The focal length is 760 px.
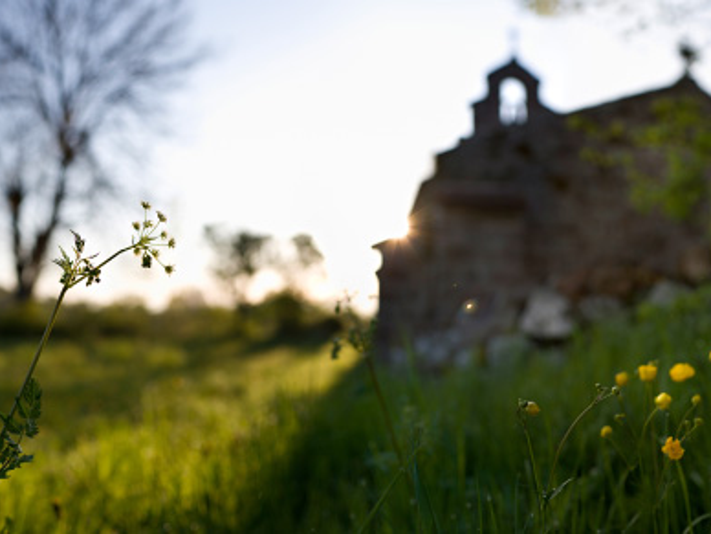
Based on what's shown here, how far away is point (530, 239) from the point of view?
9.78m

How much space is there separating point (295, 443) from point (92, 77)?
57.2 feet

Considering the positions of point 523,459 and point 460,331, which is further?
point 460,331

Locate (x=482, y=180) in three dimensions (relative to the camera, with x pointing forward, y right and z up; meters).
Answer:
(9.87, 1.56, 1.08)

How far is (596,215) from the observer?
10.8 meters

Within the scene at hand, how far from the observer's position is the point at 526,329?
6.68 meters

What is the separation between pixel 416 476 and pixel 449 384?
3099 millimetres

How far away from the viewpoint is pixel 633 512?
84.4 inches

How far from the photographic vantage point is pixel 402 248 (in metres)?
1.86

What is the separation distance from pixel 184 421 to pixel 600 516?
3411mm

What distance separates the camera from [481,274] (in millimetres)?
8943

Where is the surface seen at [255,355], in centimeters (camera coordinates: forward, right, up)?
(1270, -169, -148)

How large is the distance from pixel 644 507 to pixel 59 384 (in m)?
7.24

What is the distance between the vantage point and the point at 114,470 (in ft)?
9.42

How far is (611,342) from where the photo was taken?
460 centimetres

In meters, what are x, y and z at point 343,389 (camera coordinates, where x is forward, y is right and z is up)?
(4.86, -0.09, -0.78)

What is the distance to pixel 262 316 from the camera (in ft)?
63.6

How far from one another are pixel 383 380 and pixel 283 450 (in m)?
1.15

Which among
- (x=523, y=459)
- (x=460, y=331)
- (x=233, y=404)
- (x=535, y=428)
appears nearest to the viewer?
(x=523, y=459)

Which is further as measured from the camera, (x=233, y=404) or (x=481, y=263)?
(x=481, y=263)

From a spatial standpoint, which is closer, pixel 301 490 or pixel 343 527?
pixel 343 527

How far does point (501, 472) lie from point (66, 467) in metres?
1.77

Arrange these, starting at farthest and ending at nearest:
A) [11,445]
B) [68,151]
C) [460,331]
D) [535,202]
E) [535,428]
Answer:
[68,151]
[535,202]
[460,331]
[535,428]
[11,445]
